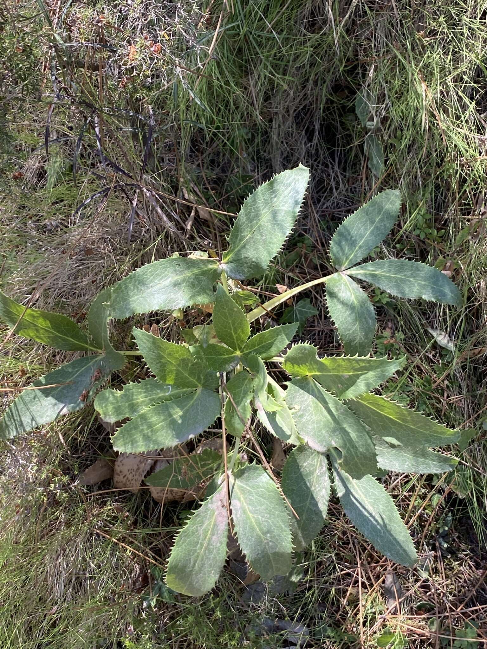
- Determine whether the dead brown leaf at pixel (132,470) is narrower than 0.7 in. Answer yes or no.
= No.
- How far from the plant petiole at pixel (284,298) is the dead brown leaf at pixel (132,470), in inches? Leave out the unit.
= 10.1
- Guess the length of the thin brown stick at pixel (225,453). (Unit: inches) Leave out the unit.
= 5.7
